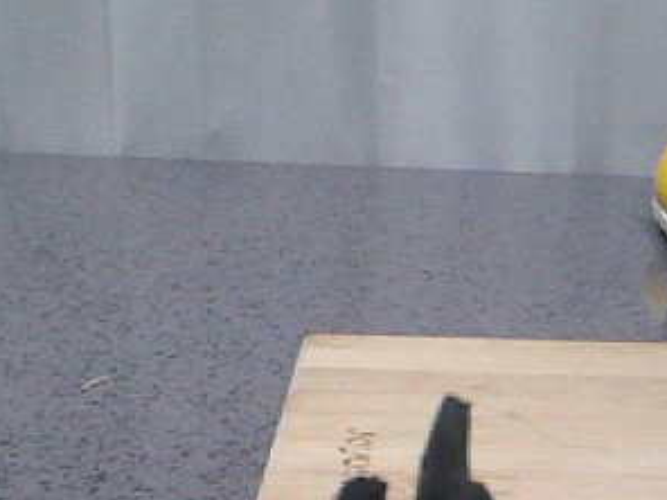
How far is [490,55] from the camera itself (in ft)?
2.482

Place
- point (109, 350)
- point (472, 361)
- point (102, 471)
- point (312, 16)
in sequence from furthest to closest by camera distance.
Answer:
point (312, 16)
point (109, 350)
point (472, 361)
point (102, 471)

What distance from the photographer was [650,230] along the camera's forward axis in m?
0.636

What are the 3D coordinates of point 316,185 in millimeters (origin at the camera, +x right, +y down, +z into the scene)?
(-11, -42, 731)

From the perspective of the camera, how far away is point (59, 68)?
77.9 cm

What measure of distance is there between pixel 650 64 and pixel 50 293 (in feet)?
1.449

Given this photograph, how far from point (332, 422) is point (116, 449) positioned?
0.242ft

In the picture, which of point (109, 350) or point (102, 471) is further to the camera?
point (109, 350)

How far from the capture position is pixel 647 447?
1.084 feet

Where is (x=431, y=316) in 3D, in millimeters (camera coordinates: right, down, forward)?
(44, 30, 492)

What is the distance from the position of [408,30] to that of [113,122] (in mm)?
214

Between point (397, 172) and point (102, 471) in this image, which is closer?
point (102, 471)

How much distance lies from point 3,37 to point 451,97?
304 millimetres

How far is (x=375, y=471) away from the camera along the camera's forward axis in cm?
31.6

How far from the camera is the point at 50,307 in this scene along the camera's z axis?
0.503 metres

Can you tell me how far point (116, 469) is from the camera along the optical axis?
1.159 ft

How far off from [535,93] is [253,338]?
375mm

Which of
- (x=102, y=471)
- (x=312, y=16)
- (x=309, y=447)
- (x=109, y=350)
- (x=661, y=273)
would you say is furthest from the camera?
(x=312, y=16)

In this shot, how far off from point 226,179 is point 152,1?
0.128m

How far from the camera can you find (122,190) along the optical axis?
71.6 centimetres

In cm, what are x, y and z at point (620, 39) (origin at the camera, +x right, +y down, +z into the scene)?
(19.5, -14.3, 74.7)

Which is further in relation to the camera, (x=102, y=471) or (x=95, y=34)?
(x=95, y=34)

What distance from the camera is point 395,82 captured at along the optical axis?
76.7 cm
